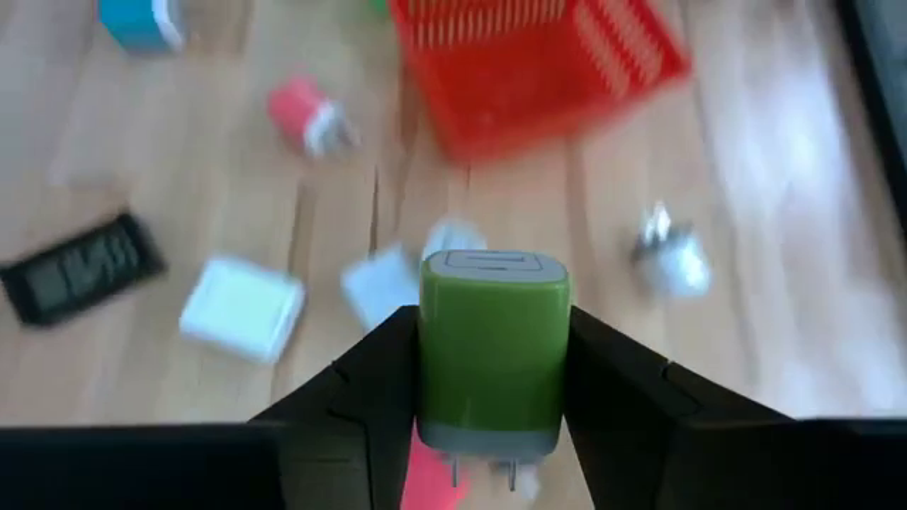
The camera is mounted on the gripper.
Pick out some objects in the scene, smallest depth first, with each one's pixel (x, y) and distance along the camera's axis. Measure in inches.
- black digital clock: [71, 276]; 8.7 in
- white square box: [247, 309]; 8.8 in
- white square box: [376, 286]; 9.3 in
- pink object: [311, 121]; 9.7 in
- silver metal object: [668, 255]; 10.4 in
- red plastic basket: [495, 77]; 12.0 in

